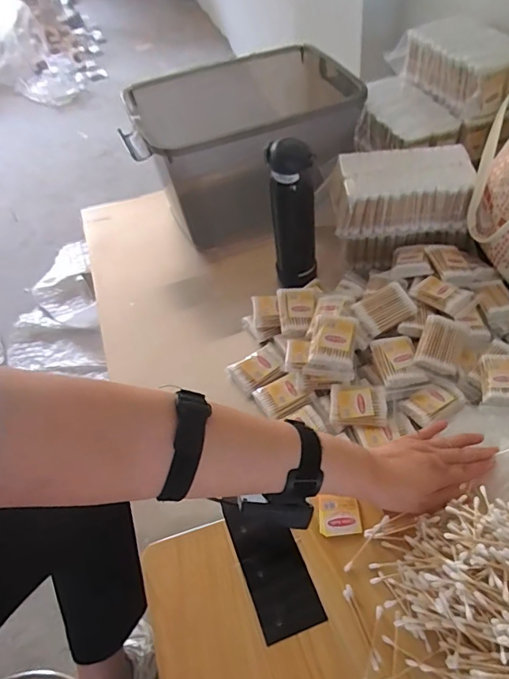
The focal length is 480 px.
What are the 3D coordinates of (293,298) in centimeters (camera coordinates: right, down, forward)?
(6.2, -5.3, 71.6)

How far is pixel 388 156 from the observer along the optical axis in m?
0.78

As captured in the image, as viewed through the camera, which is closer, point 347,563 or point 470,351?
point 347,563

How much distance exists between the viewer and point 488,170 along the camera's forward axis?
26.74 inches

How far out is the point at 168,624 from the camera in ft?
1.42

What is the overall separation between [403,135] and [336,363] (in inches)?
17.10

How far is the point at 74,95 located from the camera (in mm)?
2532

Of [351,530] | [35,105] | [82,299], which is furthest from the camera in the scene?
[35,105]

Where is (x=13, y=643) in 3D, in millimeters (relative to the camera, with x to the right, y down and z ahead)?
(-448, 577, 877)

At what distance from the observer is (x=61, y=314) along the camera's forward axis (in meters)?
1.48

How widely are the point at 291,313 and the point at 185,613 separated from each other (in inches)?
16.44

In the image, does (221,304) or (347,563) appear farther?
(221,304)

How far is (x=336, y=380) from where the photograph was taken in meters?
0.62

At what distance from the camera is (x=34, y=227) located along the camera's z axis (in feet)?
6.14

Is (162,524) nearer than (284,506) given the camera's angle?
No

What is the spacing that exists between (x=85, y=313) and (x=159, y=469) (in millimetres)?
1193

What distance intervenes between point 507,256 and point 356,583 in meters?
0.53

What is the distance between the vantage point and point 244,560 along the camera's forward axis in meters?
0.46

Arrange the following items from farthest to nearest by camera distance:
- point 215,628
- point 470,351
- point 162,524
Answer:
point 470,351, point 162,524, point 215,628

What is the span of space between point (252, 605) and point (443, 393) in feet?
1.17

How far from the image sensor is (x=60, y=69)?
258.7cm

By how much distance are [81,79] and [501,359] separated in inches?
100.44

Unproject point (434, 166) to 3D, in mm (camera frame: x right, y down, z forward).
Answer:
(278, -253, 744)
